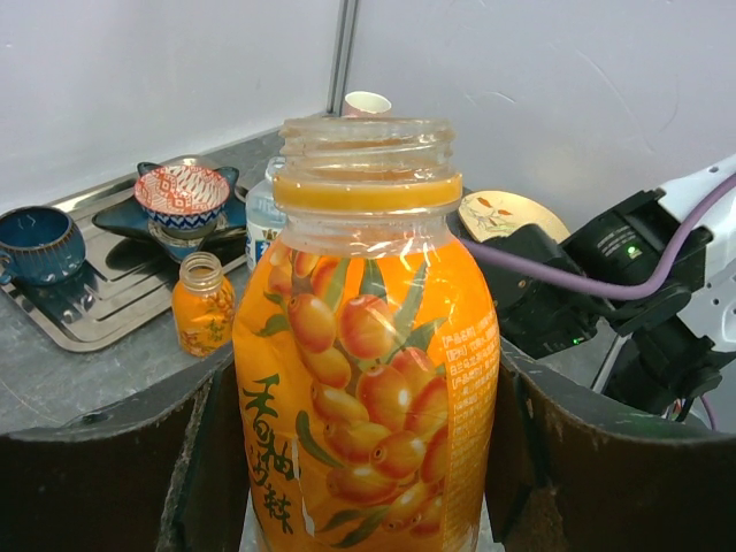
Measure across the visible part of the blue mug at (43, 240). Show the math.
Real span ≈ 9.2 cm
Edges: (43, 207), (43, 284)
Span in the image = 284 − 207 = 77 px
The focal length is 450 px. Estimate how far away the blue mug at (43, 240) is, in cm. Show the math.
Distance = focal length × real span ÷ span in the image = 450 × 9.2 ÷ 77 = 53.8 cm
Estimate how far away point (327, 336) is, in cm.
8.3
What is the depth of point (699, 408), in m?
0.574
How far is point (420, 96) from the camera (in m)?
0.888
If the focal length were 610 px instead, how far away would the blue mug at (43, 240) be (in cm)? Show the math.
Distance = focal length × real span ÷ span in the image = 610 × 9.2 ÷ 77 = 72.9 cm
